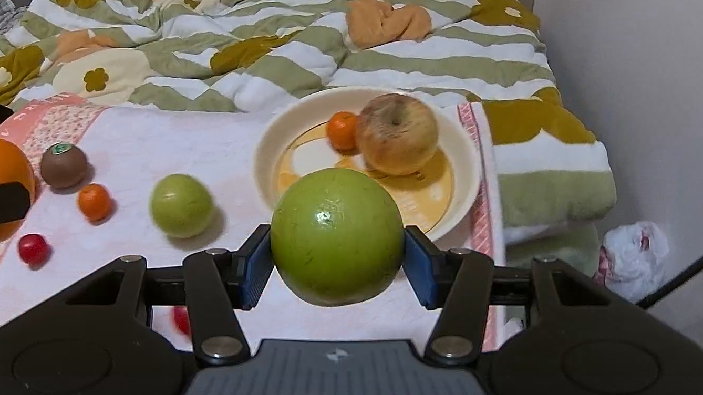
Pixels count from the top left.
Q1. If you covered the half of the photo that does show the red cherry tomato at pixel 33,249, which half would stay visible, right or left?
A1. Right

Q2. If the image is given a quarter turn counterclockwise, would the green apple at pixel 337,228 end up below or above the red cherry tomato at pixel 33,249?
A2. Above

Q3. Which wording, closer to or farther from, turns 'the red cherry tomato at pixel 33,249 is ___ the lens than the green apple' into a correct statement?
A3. Farther from

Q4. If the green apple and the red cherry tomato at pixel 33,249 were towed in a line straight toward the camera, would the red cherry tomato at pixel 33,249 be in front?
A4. No

